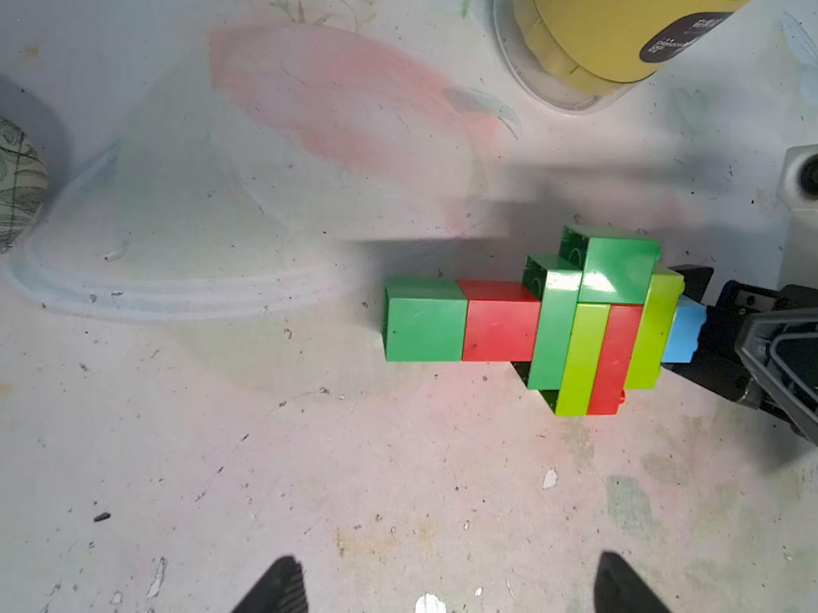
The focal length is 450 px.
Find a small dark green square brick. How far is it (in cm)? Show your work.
Position in the image: (423, 323)
Opposite edges: (383, 320), (465, 320)
Size in the image = 465 - 383 = 82 px
Real size: about 3.7 cm
Distance from the camera = focal length * real size / size in the image = 450 * 3.7 / 82 = 20.3 cm
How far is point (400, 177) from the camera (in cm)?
26.2
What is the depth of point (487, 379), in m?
0.270
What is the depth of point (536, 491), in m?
0.275
